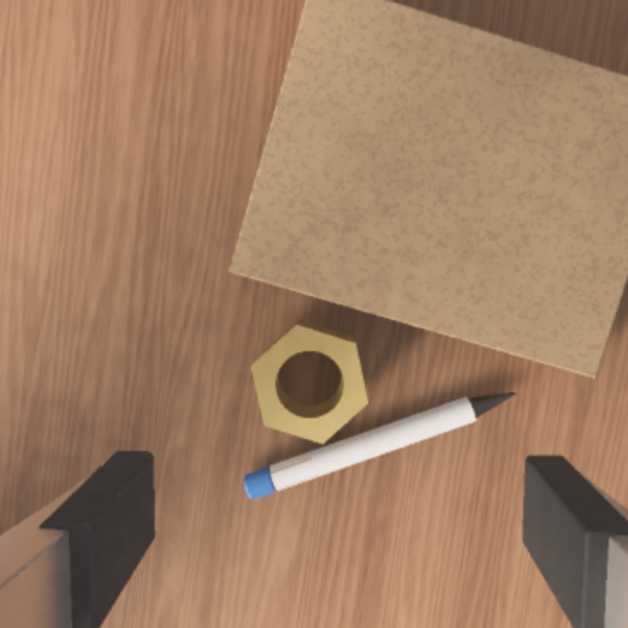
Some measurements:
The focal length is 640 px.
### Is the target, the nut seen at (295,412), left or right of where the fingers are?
Left

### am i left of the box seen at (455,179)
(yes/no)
Yes

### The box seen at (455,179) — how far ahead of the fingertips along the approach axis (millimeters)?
83 mm

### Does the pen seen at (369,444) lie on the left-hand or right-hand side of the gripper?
Right

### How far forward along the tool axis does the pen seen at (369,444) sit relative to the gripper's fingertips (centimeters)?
9.2 cm

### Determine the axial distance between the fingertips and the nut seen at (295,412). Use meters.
0.085 m

